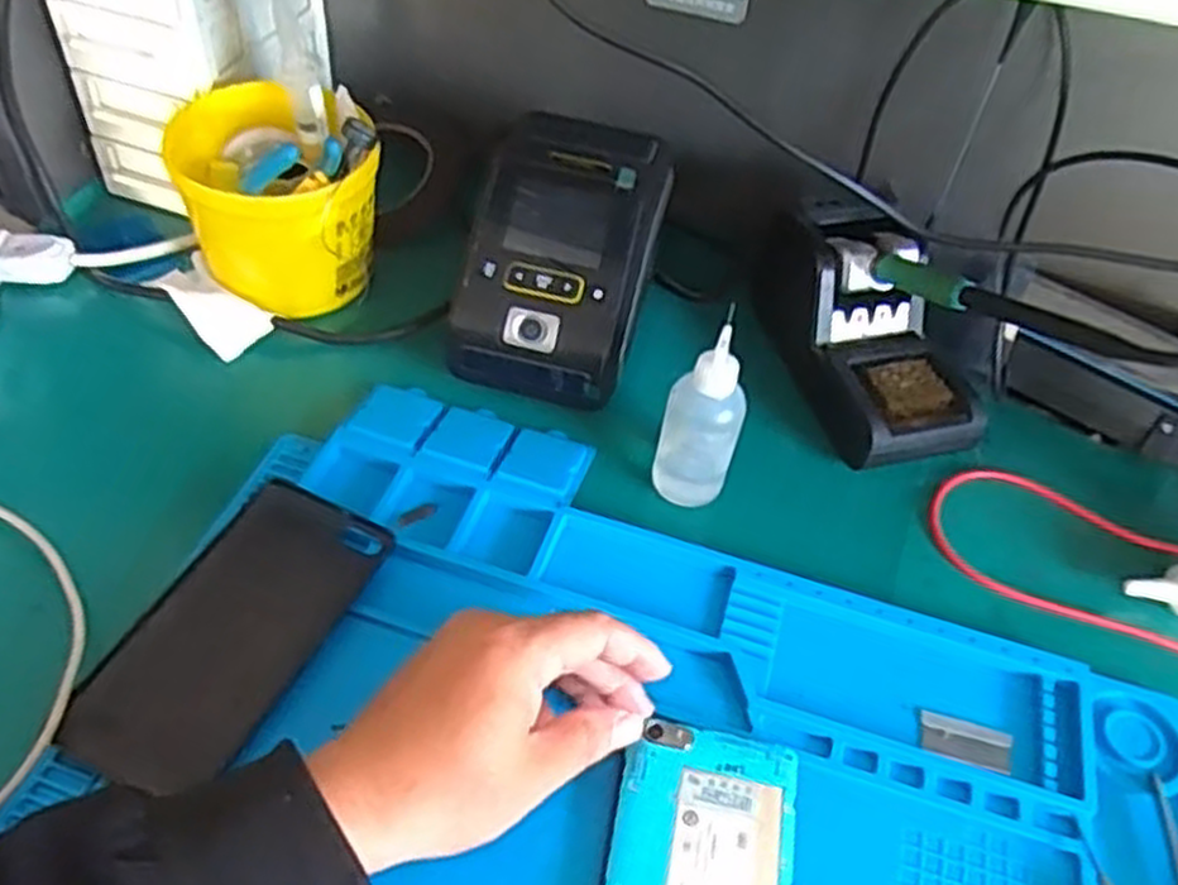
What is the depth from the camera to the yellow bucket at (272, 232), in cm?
53.5
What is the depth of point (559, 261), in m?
0.476
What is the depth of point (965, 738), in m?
0.409
